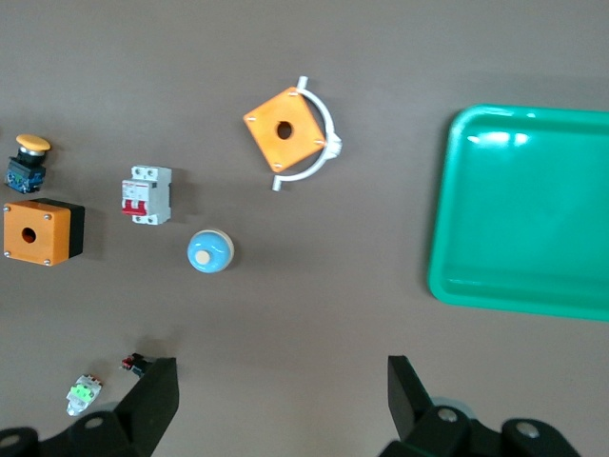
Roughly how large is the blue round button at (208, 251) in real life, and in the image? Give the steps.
Real size ~ 6.4 cm
Edge pixels: (186, 251), (233, 251)
Size in the image = 233 - 186 = 47 px
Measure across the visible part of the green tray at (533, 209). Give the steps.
Real size ~ 26.5 cm
Edge pixels: (517, 311), (530, 106)
Size in the image = sqrt((530 - 517)**2 + (311 - 106)**2) = 205 px
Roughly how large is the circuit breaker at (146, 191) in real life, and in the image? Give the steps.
Real size ~ 7.8 cm
Edge pixels: (145, 224), (147, 165)
Size in the image = sqrt((147 - 145)**2 + (224 - 165)**2) = 59 px
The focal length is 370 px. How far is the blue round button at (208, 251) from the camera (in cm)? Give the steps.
Depth = focal length * real size / size in the image = 370 * 6.4 / 47 = 50.4 cm
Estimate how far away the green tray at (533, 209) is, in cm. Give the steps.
Depth = focal length * real size / size in the image = 370 * 26.5 / 205 = 47.8 cm
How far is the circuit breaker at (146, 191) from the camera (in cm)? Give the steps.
Depth = focal length * real size / size in the image = 370 * 7.8 / 59 = 48.9 cm
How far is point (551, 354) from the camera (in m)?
0.531
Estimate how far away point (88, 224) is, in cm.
55.8
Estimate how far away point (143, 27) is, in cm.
48.7
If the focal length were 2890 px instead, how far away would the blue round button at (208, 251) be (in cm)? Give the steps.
Depth = focal length * real size / size in the image = 2890 * 6.4 / 47 = 393.5 cm
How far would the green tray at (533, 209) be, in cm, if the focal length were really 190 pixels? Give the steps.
Depth = focal length * real size / size in the image = 190 * 26.5 / 205 = 24.6 cm
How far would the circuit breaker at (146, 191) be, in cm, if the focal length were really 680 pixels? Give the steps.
Depth = focal length * real size / size in the image = 680 * 7.8 / 59 = 89.9 cm
